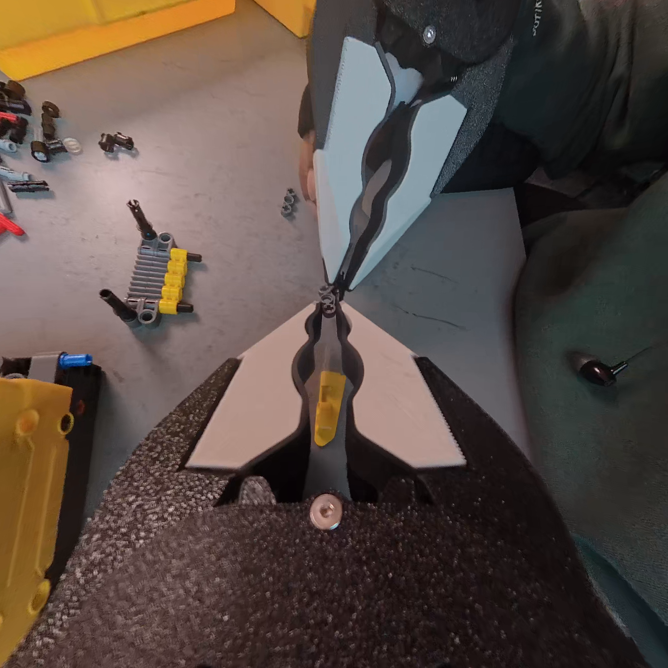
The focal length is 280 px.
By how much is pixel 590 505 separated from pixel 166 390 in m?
0.22

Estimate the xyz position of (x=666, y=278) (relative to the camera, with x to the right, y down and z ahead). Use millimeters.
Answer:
(175, -29, 147)

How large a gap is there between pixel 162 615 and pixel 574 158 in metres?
0.41

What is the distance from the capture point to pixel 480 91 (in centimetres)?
13.2

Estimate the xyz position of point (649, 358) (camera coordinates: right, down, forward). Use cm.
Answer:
(15.8, 1.2, 14.0)

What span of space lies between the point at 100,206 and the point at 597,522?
1.024 feet

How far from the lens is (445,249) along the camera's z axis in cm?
21.9

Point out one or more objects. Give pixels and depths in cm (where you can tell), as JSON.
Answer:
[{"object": "yellow strip", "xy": [327, 408], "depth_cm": 15.0}, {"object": "small dark grey connector", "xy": [327, 302]}]

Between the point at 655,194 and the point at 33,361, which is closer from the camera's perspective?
the point at 33,361

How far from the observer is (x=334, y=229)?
5.63 inches

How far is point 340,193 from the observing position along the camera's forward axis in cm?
13.5

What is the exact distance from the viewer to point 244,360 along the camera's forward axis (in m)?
0.10

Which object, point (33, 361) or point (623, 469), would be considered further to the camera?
point (623, 469)

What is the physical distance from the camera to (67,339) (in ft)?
0.45

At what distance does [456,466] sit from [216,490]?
53 mm

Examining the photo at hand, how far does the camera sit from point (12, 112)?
0.549 ft

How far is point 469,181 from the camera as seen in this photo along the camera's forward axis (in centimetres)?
23.8

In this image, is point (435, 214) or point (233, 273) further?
point (435, 214)
